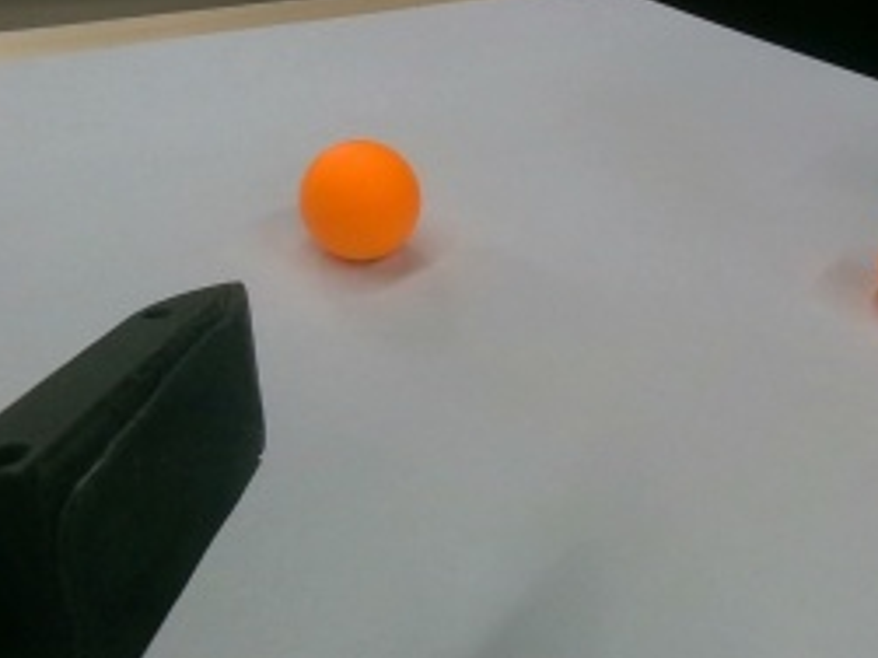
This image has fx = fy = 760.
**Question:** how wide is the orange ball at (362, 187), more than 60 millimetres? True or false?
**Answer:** False.

